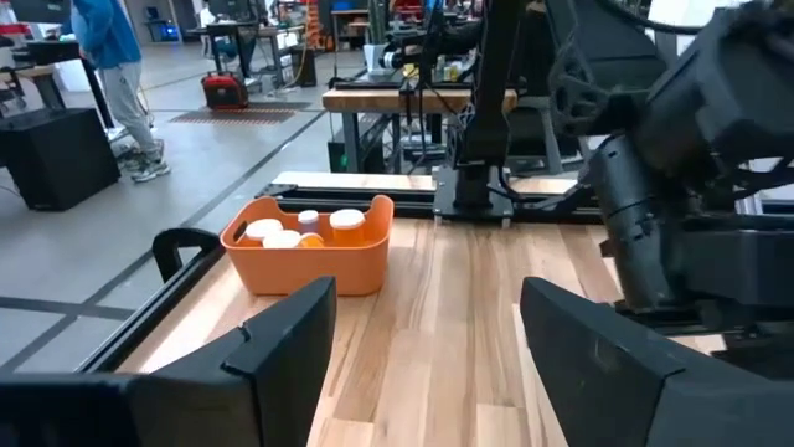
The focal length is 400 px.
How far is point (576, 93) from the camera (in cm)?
27.2
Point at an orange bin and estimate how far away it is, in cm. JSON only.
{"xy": [277, 271], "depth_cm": 46.8}
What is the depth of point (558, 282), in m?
0.50
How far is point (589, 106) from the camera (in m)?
0.26
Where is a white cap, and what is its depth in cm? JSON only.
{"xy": [349, 217], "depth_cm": 53.1}
